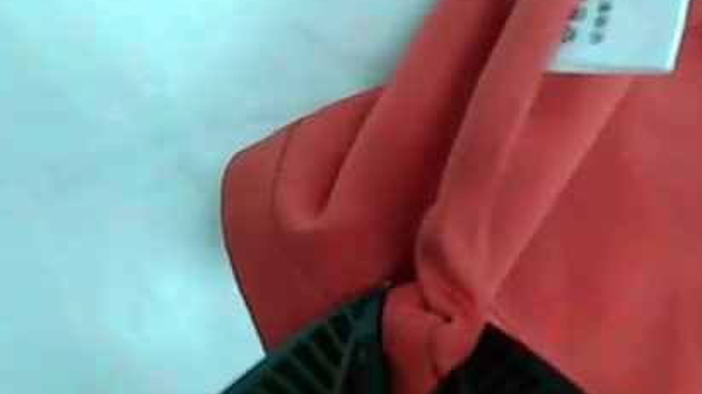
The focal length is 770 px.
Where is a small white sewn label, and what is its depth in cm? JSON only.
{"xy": [622, 21], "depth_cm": 12.6}
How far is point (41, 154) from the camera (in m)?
0.154
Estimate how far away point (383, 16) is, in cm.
14.4
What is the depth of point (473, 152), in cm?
12.6
